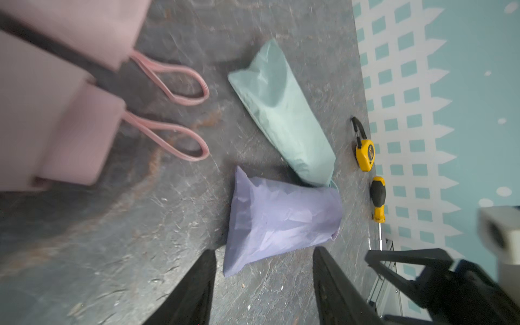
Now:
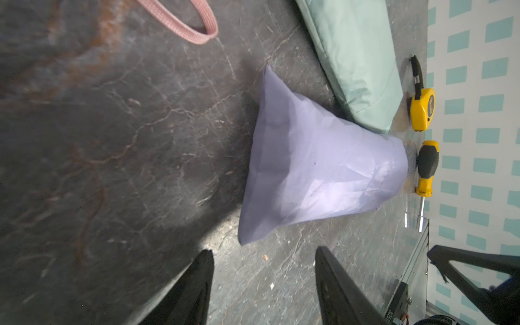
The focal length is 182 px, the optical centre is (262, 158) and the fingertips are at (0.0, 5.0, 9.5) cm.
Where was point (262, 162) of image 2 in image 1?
[236, 224]
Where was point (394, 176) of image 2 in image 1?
[332, 217]
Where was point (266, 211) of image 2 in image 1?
[239, 254]
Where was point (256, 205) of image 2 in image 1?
[233, 251]
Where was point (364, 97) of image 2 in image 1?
[304, 167]
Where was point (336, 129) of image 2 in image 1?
[281, 198]
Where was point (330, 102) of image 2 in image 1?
[285, 167]
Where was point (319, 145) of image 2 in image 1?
[269, 211]
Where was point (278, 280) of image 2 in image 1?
[253, 303]
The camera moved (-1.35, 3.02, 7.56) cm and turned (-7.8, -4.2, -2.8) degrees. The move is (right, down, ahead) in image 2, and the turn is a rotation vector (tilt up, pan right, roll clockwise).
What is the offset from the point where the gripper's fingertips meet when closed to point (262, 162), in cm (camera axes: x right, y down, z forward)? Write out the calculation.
Same point in image 1: (236, 224)
Lens distortion: small, but non-square pixels can throw off triangulation
Depth by eye ≈ 9.8 cm
Right of the camera = (x − centre x) × depth / focal length = (262 − 262) × 9.8 / 182 = 0.0 cm
Down from the camera = (y − centre y) × depth / focal length = (162 − 158) × 9.8 / 182 = 0.2 cm
Offset = (right, down, depth) − fingertips = (0.0, 0.2, 9.8) − (0.0, 5.0, 9.5) = (0.0, -4.8, 0.3) cm
Between the fingers? no
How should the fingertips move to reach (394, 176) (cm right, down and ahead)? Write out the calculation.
Same point in image 1: (332, 217)
Lens distortion: small
Corrected for the turn = (332, 217) rotated by (7.8, 4.2, 2.8) degrees = (343, 196)
Disparity in x = 343 − 394 = -51 px
Pixels from centre = 343 − 262 = 81 px
Depth = (focal length × move right − pixels from centre × move ahead) / disparity = (182 × (-1.35) − 81 × 7.56) / (-51) = (-245.7 − 612.36) / (-51) = -858.06 / (-51) = 16.8 cm
Right of the camera = (x − centre x) × depth / focal length = (394 − 262) × 16.8 / 182 = 12.2 cm
Down from the camera = (y − centre y) × depth / focal length = (176 − 158) × 16.8 / 182 = 1.7 cm
Offset = (right, down, depth) − fingertips = (12.2, 1.7, 16.8) − (0.0, 5.0, 9.5) = (12.2, -3.3, 7.3) cm
Between the fingers? no
